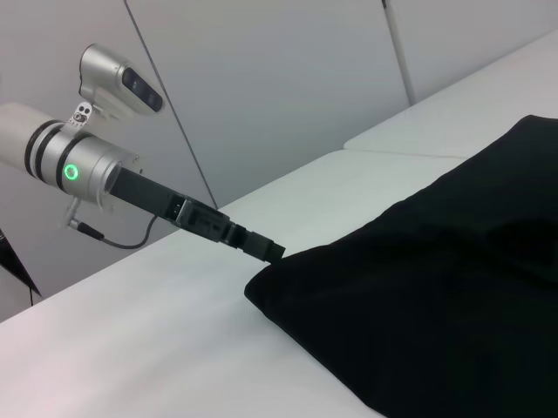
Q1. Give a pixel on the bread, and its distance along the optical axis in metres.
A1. I can't see the bread here.

Q2. Locate the shirt and estimate the distance from the camera (metres).
A2. (418, 297), 0.390 m

Q3. What's the depth of point (180, 129) in this frame? Tell me briefly.
A3. Close to 0.822 m.

Q4. Am I right that point (109, 387) is closer to the camera than point (200, 278), or not? Write 1 for yes and 0 for no.
A4. 1

